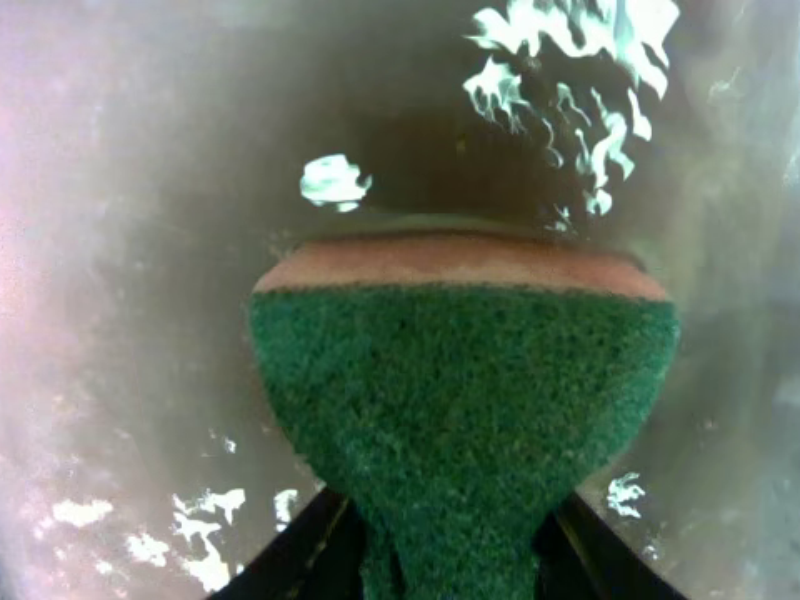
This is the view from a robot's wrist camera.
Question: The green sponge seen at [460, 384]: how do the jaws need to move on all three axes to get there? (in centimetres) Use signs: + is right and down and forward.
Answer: [+0.2, -3.1, -1.2]

